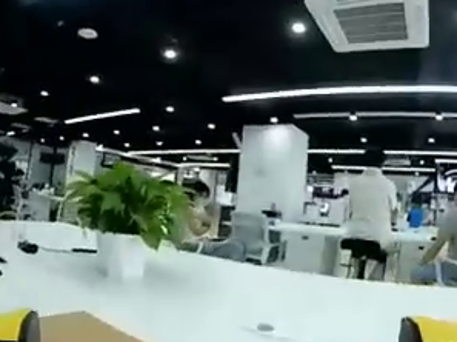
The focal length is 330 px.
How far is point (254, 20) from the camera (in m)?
2.89
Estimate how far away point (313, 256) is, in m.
3.13
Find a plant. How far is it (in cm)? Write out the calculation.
Location: (119, 199)
Opposite edges: (117, 232), (136, 170)
Size in pixels = √((136 - 117)² + (232 - 170)²) = 65 px
Physical size ≈ 17.0 cm
Distance from the camera = focal length × physical size / size in pixels = 330 × 17.0 / 65 = 86.3 cm
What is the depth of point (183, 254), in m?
1.29
